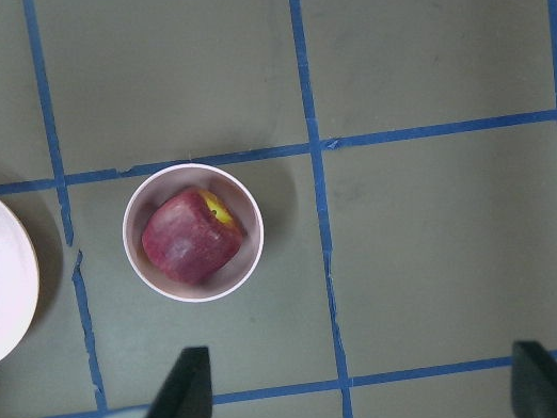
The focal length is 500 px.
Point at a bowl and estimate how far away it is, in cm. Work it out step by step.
Position in the image: (168, 181)
Endpoints: (123, 232), (263, 232)
Size in pixels = 263 − 123 = 140 px
Real size ≈ 11.9 cm
Depth = focal length × real size ÷ size in pixels = 500 × 11.9 ÷ 140 = 42.5 cm
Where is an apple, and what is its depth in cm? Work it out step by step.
Position in the image: (192, 235)
Endpoints: (155, 265), (226, 207)
Size in pixels = √((226 − 155)² + (265 − 207)²) = 92 px
Real size ≈ 7.6 cm
Depth = focal length × real size ÷ size in pixels = 500 × 7.6 ÷ 92 = 41.3 cm
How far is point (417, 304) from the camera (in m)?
0.487
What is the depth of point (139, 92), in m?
0.461
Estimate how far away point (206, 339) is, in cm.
49.0
